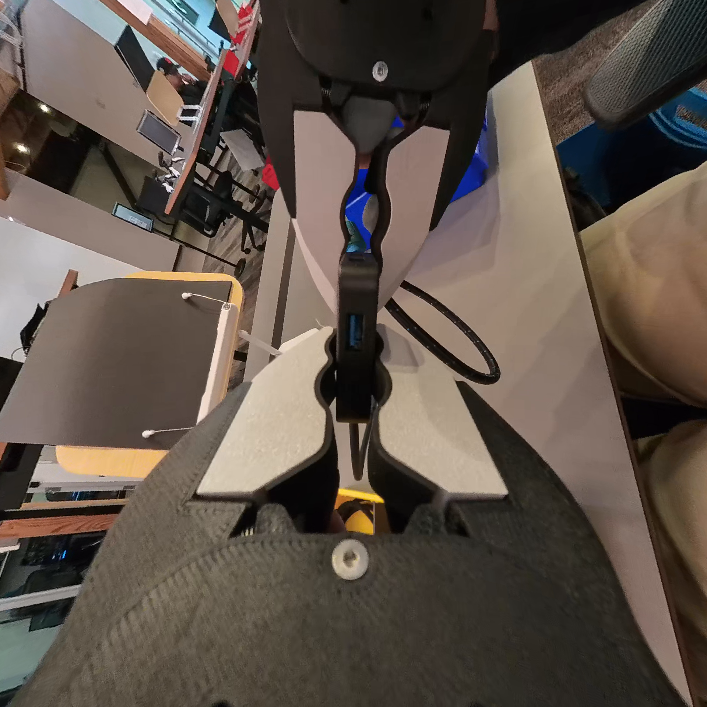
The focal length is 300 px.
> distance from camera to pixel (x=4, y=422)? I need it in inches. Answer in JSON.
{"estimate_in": 20.0}
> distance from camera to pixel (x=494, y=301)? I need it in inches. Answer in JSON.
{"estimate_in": 13.4}
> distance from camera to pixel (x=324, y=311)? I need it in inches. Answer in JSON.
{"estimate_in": 23.6}
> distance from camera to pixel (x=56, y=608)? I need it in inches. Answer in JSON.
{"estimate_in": 174.6}
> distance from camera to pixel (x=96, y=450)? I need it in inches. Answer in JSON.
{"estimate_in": 17.2}
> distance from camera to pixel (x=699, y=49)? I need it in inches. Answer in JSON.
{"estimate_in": 7.9}
